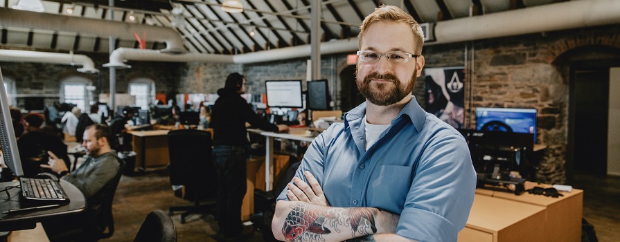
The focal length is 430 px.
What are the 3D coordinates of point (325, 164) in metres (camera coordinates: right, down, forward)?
(0.06, 0.16, 1.59)

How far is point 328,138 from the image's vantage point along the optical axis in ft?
5.43

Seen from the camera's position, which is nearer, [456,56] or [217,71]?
[456,56]

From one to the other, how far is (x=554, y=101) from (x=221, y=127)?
18.4 ft

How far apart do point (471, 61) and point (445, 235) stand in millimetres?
7750

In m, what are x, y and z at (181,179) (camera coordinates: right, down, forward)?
(-1.39, 0.63, 4.70)

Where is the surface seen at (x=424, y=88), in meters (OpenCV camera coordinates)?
(2.38, -0.68, 8.98)

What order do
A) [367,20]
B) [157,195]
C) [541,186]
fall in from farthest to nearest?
[157,195] > [541,186] > [367,20]

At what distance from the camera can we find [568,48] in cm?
687

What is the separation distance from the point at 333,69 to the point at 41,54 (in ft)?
34.1

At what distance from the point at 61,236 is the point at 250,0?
1002 centimetres

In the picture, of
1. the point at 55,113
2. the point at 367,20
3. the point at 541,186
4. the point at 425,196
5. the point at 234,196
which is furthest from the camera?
the point at 55,113

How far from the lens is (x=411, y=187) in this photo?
126 cm

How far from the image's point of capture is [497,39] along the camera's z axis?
783 cm

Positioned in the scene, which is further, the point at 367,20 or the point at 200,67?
the point at 200,67

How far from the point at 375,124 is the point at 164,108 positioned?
10.3 meters

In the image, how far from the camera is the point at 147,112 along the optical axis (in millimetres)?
8781

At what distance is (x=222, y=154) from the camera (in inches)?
172

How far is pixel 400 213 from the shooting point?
4.29 ft

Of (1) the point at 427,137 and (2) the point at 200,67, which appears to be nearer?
(1) the point at 427,137

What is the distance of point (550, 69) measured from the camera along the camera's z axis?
23.3 feet

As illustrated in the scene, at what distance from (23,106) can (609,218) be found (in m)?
17.5

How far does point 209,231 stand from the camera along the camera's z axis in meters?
4.68
